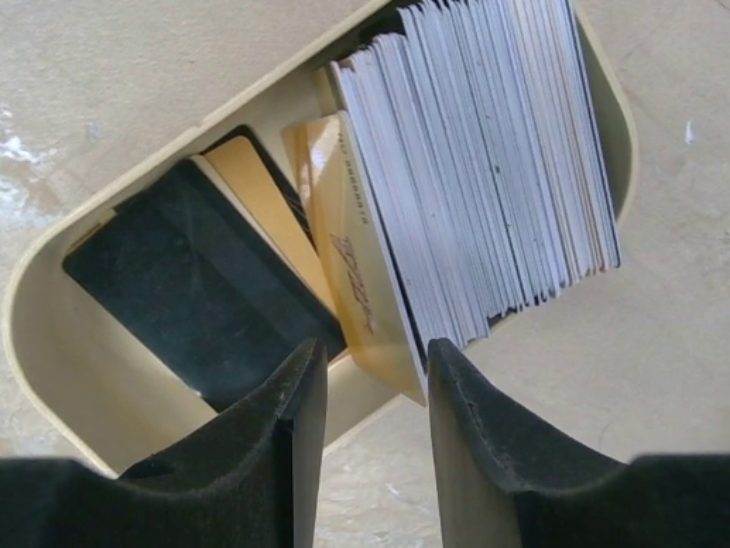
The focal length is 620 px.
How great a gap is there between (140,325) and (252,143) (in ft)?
0.233

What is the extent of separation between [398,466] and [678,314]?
5.32 inches

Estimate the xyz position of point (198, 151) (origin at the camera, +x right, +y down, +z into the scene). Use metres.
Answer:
(-0.053, -0.039, 0.198)

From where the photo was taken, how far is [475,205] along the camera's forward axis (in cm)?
16.3

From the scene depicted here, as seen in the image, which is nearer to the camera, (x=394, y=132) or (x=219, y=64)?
(x=394, y=132)

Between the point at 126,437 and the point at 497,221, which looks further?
the point at 126,437

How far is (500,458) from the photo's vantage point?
7.6 centimetres

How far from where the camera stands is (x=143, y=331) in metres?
0.207

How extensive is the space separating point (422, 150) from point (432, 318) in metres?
0.045

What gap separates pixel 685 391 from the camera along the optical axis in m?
0.268

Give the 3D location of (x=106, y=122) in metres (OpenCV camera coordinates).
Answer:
(-0.081, -0.048, 0.195)

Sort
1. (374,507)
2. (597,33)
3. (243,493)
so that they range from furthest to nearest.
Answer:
(374,507)
(597,33)
(243,493)

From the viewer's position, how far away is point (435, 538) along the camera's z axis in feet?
0.857

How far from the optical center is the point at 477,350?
0.243 meters

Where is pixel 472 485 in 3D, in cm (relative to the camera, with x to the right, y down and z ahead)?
(1.3, 2.7, 7.6)

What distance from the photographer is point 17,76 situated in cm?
18.8

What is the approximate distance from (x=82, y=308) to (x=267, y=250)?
6.3cm

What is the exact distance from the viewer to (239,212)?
20.4 centimetres

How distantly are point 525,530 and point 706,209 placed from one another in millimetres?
240

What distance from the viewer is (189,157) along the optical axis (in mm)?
196

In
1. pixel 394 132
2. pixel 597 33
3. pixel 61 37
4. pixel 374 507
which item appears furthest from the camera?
pixel 374 507

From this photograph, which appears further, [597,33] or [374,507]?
[374,507]

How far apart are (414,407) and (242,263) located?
9.1 cm
